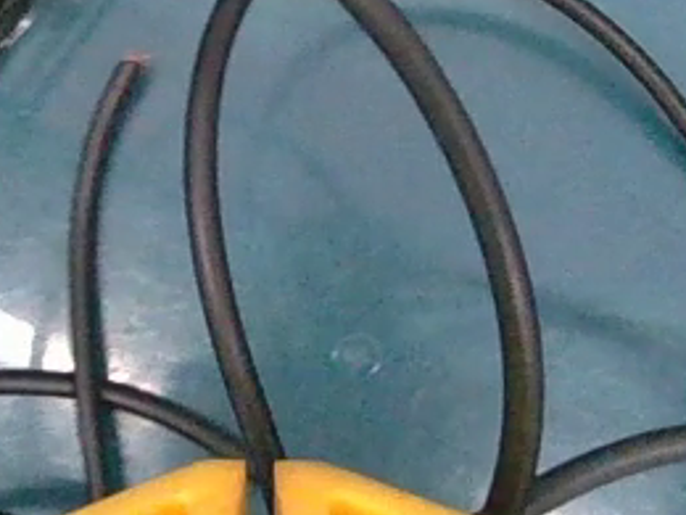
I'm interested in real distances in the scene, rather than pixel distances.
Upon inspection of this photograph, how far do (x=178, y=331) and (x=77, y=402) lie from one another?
0.054 feet

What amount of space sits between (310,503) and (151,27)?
0.084 meters

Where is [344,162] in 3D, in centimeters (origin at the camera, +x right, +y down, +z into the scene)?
(0.0, -1.4, 14.6)

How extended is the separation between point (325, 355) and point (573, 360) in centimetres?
3.4

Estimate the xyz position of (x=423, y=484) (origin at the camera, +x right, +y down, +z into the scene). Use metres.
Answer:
(0.010, 0.030, 0.146)

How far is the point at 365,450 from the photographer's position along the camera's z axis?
0.146 m

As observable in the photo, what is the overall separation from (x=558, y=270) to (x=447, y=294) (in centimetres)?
1.6

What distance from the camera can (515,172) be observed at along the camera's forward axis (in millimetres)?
147

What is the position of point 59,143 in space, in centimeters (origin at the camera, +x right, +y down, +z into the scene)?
(-4.0, -1.6, 14.4)

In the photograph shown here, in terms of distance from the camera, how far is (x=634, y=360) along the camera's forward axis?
14.7 centimetres

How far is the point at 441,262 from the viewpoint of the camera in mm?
147

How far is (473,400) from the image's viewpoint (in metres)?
0.146

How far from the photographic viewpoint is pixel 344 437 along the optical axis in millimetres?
146

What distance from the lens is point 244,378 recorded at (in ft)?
0.359

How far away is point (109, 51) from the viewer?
14.4 centimetres

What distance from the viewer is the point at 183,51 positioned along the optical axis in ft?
0.476

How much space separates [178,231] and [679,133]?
2.78 inches
